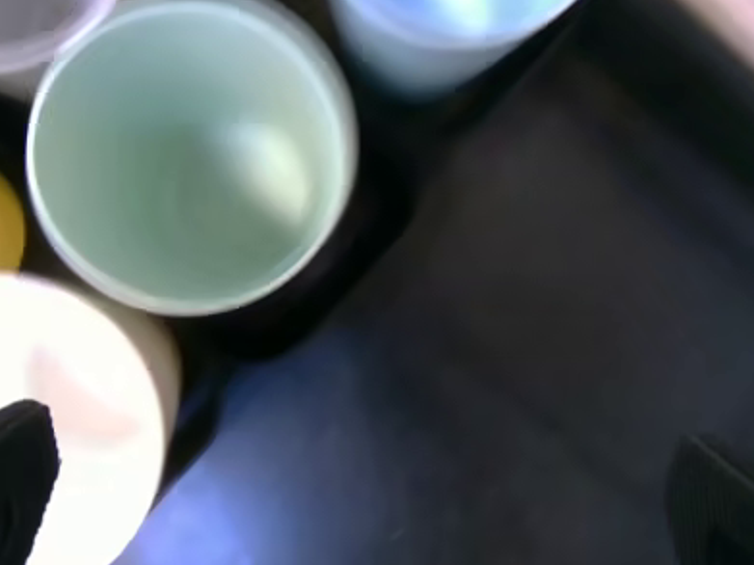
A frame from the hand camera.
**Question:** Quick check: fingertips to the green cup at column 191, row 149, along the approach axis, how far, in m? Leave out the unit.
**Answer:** 0.150

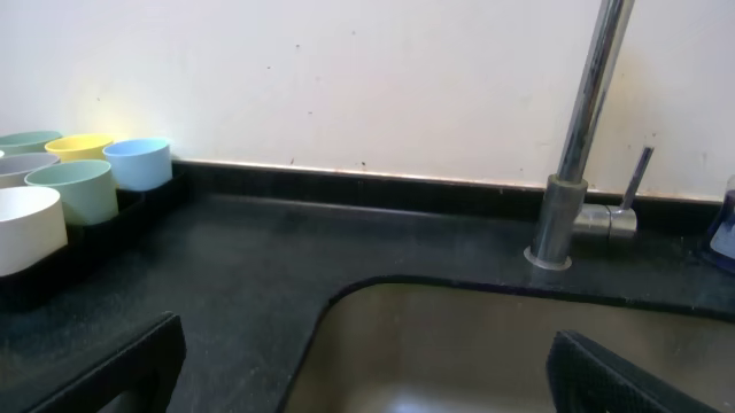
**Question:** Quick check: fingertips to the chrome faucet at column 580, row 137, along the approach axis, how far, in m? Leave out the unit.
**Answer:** 0.270

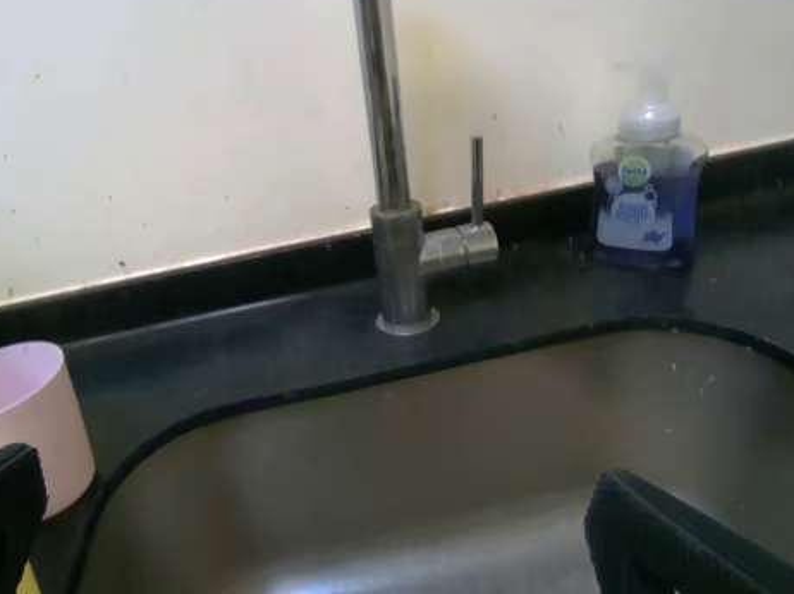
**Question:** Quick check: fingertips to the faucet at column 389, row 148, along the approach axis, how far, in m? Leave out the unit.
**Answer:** 0.305

